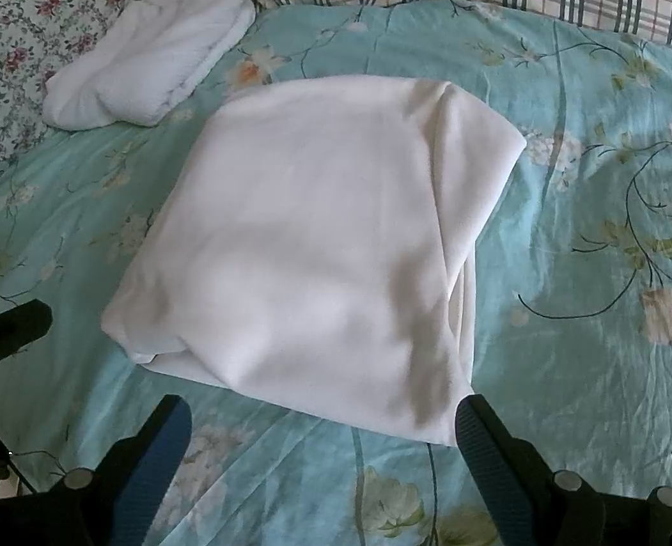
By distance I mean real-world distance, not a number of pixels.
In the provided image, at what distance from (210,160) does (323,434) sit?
0.668ft

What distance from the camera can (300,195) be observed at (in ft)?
0.84

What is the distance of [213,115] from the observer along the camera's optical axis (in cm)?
32.7

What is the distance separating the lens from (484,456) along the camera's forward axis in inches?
3.49

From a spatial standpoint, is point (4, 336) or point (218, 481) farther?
point (218, 481)

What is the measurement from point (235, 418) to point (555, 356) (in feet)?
0.64

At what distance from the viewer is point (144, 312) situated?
208mm

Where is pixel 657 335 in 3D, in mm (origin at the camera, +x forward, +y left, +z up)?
(182, -201, -35)

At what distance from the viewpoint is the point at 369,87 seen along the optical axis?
12.25 inches

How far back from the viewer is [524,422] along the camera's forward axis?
18.7 cm

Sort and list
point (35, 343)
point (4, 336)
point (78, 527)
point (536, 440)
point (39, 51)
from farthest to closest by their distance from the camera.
point (39, 51)
point (35, 343)
point (536, 440)
point (4, 336)
point (78, 527)

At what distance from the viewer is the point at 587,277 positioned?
234mm

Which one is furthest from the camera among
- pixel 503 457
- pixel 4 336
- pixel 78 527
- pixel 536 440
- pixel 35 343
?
pixel 35 343

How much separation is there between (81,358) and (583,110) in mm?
534

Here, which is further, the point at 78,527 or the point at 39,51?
the point at 39,51

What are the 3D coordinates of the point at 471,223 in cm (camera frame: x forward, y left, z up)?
(23.6, -8.5, 3.2)

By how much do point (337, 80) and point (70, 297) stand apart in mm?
322

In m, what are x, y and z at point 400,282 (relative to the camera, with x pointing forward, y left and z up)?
(0.224, -0.037, -0.006)

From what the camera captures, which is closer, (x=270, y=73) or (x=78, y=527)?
(x=78, y=527)

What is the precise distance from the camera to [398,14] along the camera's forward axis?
470 millimetres

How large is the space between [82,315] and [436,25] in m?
0.54

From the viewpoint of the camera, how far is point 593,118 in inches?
12.79

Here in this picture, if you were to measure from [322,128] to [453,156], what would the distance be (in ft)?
0.34
